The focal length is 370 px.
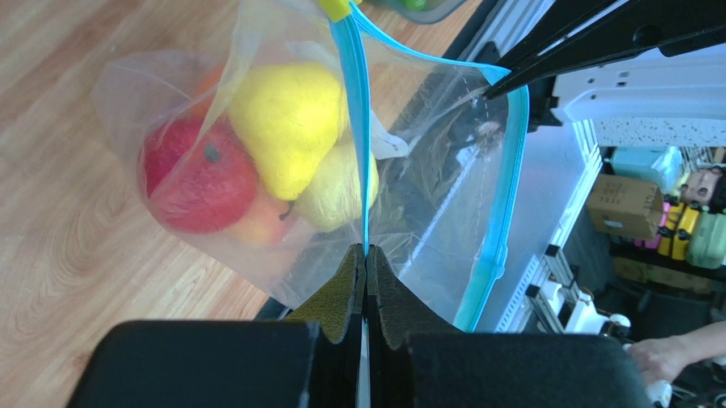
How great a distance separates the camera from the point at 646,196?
9.902ft

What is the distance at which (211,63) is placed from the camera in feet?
1.031

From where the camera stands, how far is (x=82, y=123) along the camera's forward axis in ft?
0.897

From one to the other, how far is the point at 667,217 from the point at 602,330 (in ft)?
10.782

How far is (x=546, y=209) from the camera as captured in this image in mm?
816

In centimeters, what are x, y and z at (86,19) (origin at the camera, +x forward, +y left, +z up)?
(26.4, 20.4, 13.6)

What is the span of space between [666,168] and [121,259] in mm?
3741

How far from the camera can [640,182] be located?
3097mm

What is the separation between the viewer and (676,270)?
3397 millimetres

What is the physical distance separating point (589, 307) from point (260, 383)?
1126 millimetres

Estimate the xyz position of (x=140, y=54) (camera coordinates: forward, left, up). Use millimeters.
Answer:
(288, 180, 121)

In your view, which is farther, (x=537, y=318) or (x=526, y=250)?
(x=537, y=318)

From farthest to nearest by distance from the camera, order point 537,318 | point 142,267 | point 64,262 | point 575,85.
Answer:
point 537,318
point 575,85
point 142,267
point 64,262

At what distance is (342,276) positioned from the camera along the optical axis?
0.346 feet

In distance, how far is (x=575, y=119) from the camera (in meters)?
0.422

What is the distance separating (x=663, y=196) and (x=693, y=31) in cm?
389.8

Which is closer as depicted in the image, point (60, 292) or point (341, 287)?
point (341, 287)

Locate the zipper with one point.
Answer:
[359,136]
